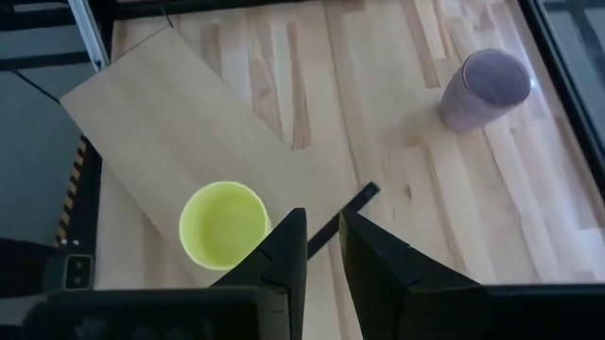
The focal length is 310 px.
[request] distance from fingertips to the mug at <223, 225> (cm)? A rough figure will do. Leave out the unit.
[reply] 29
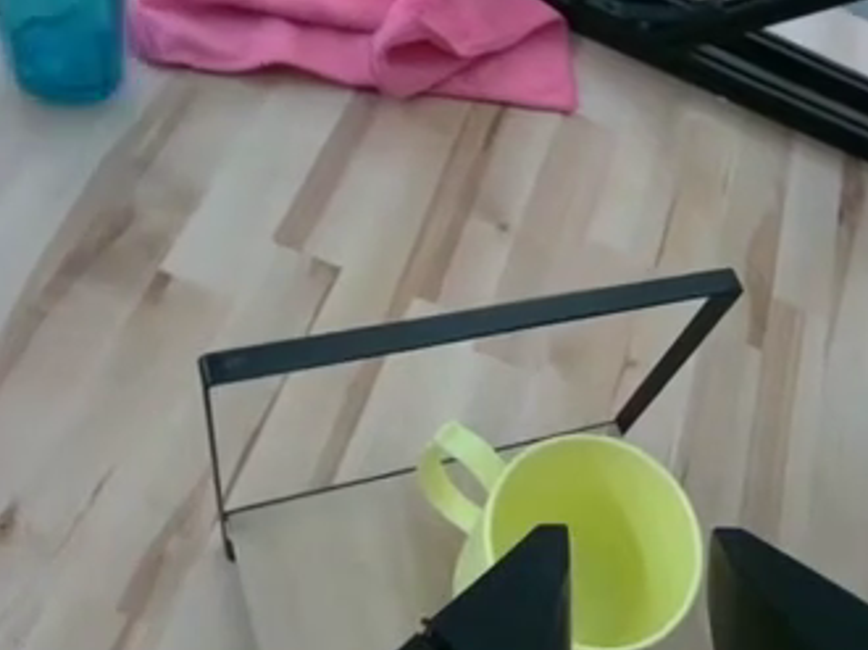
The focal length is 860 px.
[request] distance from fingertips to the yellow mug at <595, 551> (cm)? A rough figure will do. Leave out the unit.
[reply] 28
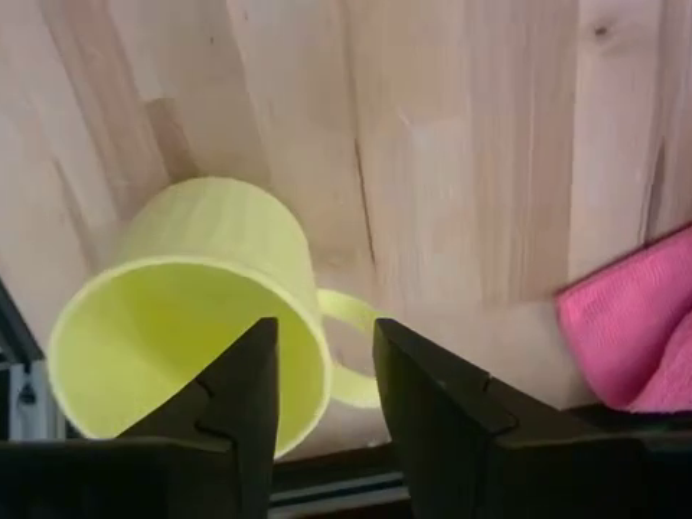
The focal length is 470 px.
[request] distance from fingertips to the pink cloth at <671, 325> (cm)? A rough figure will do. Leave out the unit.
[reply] 23
